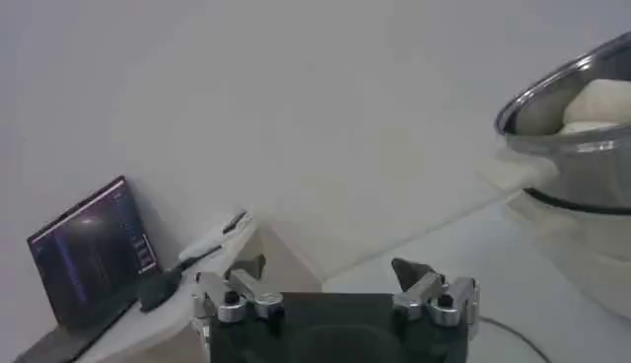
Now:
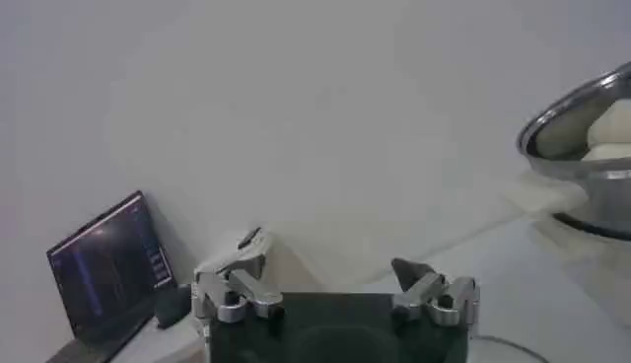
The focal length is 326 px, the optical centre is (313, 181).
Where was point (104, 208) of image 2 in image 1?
[87, 194]
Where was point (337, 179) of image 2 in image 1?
[322, 162]
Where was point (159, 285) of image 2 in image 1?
[143, 271]
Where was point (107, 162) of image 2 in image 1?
[88, 146]
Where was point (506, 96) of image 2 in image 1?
[488, 79]
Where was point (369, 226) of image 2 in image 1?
[353, 209]
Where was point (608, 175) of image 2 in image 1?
[578, 148]
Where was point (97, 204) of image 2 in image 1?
[78, 190]
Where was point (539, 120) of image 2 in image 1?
[518, 101]
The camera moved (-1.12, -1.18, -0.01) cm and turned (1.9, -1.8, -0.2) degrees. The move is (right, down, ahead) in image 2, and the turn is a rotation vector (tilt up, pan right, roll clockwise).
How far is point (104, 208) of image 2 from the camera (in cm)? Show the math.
In image 1: (87, 194)
Lens distortion: small
Corrected for the turn = (87, 194) rotated by (-1.9, 1.8, 0.2) degrees = (101, 204)
Parallax in y = 204 − 208 = -4 px, too small to triangulate
Estimated depth ≈ 80.7 cm
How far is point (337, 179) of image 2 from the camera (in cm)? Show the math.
In image 1: (322, 162)
Lens distortion: small
Corrected for the turn = (322, 162) rotated by (-1.9, 1.8, 0.2) degrees = (332, 173)
Parallax in y = 173 − 179 = -6 px, too small to triangulate
Estimated depth ≈ 68.7 cm
